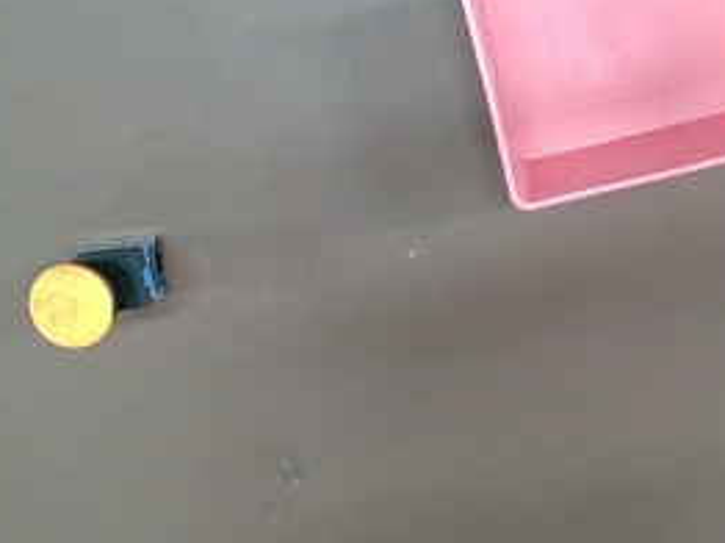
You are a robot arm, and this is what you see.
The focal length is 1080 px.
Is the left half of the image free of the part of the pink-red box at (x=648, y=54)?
yes
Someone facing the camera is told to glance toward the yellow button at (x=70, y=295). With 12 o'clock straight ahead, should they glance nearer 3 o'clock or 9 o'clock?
3 o'clock
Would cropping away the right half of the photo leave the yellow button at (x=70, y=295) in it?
yes
